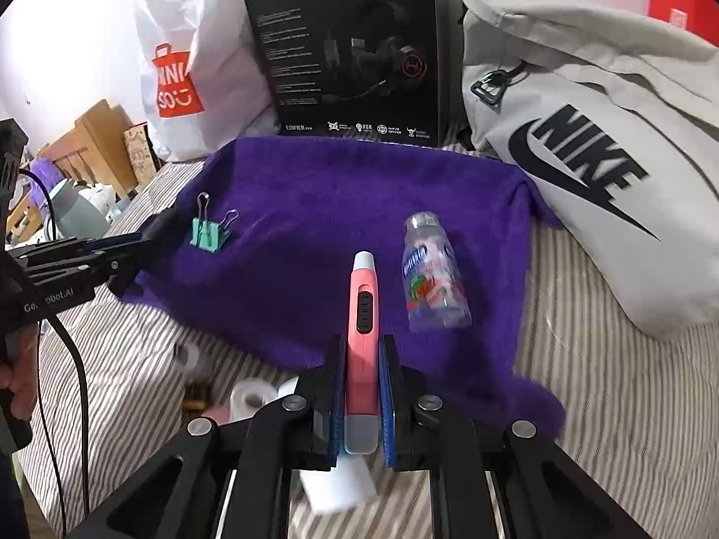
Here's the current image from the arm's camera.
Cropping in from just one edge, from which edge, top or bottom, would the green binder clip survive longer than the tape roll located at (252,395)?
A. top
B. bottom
B

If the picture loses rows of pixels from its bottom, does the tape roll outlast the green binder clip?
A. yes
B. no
B

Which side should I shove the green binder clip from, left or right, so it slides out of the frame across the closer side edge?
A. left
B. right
B

